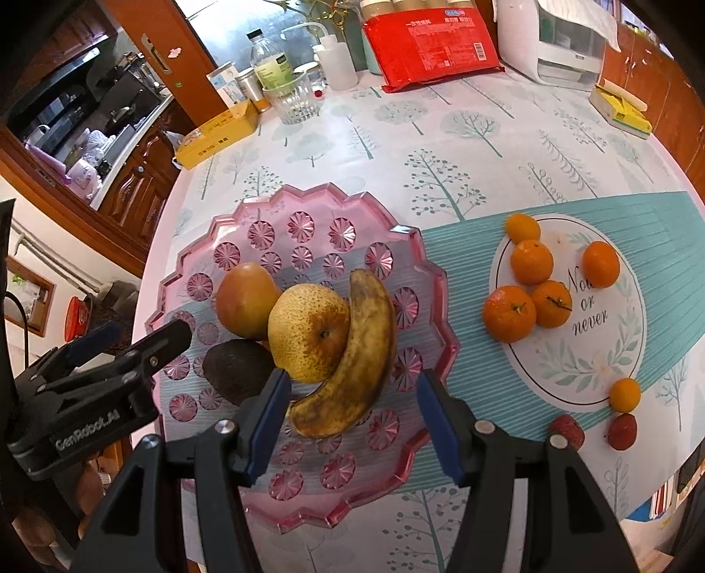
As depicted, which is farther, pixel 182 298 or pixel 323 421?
pixel 182 298

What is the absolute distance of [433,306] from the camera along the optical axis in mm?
159

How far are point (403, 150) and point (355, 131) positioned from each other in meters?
0.10

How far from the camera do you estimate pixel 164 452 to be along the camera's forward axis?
61 millimetres

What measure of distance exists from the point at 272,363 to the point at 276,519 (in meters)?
0.12

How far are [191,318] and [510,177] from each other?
1.279ft

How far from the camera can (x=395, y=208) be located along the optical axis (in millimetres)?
273

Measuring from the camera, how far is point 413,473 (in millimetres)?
180

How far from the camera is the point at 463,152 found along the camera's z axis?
285mm

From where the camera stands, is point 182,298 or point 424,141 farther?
point 424,141

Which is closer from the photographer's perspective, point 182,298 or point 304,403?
point 304,403

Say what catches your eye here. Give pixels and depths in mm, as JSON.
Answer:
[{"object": "table", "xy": [441, 146], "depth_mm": 296}, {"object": "banana", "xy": [352, 357], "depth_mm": 166}]

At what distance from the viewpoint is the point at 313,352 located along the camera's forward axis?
0.562 ft

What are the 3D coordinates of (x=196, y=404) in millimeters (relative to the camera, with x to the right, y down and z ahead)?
(-148, 95, 209)

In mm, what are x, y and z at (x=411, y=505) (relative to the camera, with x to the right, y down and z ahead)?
(47, 163, 169)

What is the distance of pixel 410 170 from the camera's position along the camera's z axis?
29.0cm

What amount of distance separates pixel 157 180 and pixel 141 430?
150.2cm

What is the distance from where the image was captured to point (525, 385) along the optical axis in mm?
182
